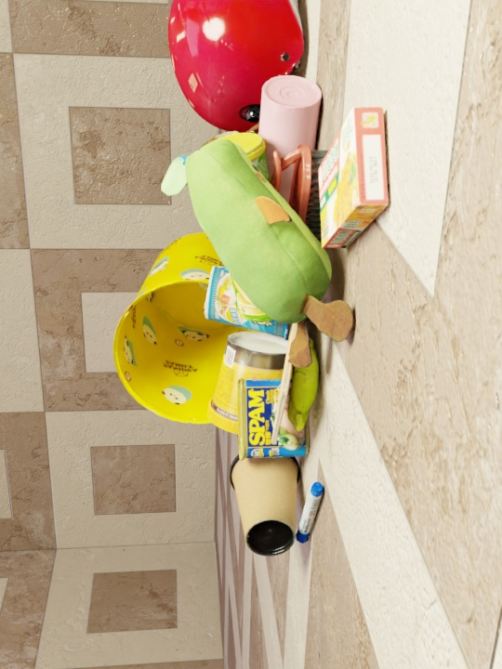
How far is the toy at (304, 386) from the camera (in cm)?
97.1
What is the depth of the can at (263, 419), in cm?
106.1
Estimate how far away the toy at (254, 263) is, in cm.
83.0
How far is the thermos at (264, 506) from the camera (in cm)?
107.3
